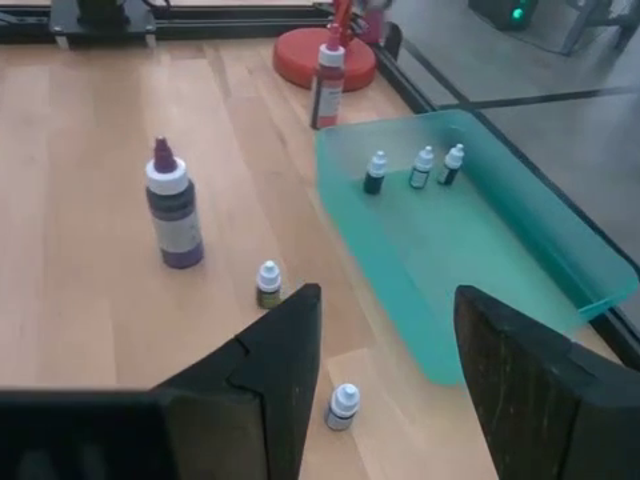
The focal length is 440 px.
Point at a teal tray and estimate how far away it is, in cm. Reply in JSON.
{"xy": [484, 232], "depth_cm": 44.8}
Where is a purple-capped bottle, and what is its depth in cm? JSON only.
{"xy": [170, 188], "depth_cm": 30.5}
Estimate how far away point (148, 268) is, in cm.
36.0
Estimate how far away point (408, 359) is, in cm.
34.0
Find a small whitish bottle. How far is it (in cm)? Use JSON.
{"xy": [424, 159], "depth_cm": 45.1}
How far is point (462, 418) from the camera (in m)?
0.314
